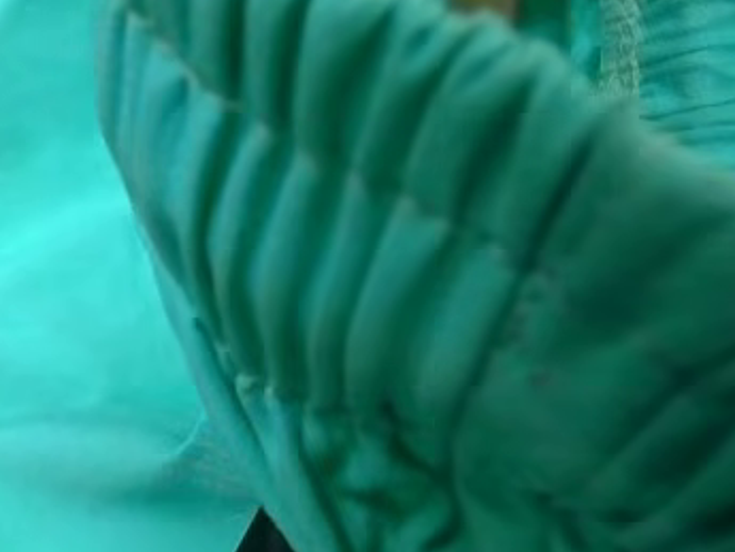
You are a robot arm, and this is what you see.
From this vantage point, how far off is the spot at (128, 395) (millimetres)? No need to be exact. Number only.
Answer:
109
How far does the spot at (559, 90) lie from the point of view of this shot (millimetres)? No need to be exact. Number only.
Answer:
67
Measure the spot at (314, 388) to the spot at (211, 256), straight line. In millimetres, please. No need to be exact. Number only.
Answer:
13
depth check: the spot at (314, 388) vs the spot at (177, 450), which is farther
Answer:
spot at (177, 450)
